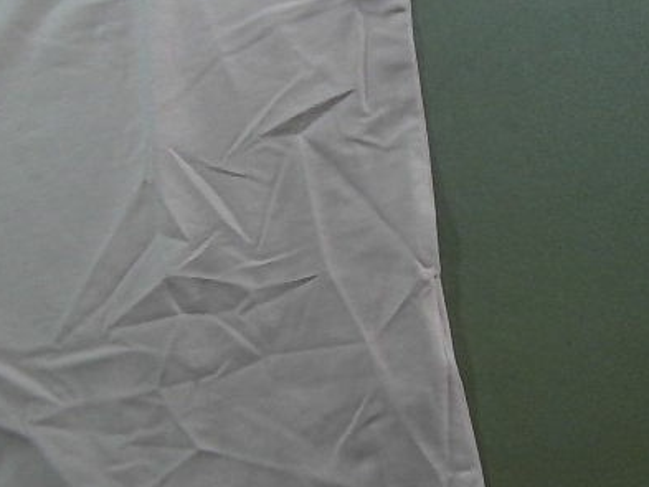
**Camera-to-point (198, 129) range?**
approximately 31.4 cm

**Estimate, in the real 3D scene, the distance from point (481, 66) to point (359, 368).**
approximately 12.3 cm

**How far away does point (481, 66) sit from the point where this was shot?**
approximately 28.6 cm

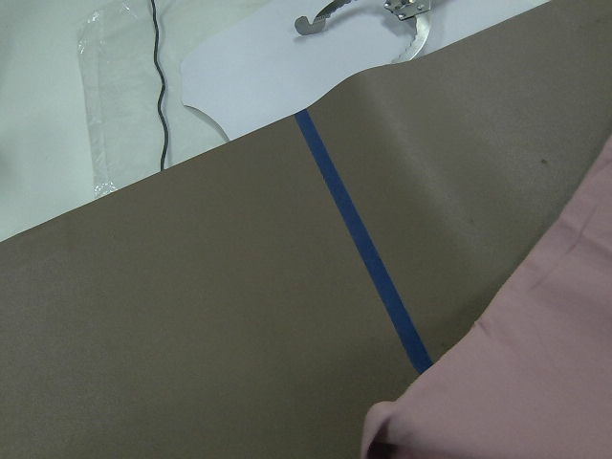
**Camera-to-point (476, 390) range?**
approximately 22.6 cm

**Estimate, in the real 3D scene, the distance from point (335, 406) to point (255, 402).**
approximately 4.5 cm

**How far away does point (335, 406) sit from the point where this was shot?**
approximately 23.8 cm

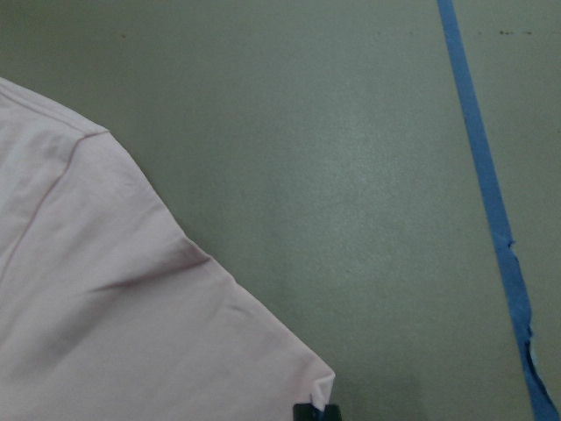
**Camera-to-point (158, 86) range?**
approximately 24.9 cm

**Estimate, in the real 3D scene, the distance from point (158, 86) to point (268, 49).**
approximately 7.4 cm

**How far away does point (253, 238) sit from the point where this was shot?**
approximately 20.1 cm

